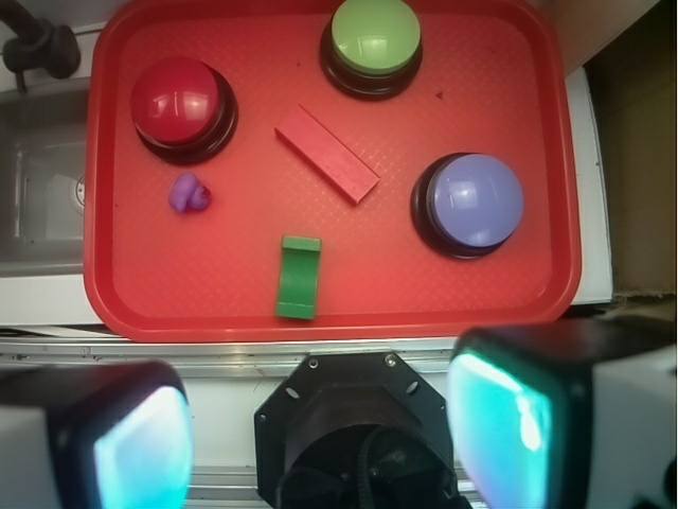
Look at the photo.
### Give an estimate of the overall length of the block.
Probably 0.061 metres.

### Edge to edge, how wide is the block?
Maybe 0.030 metres.

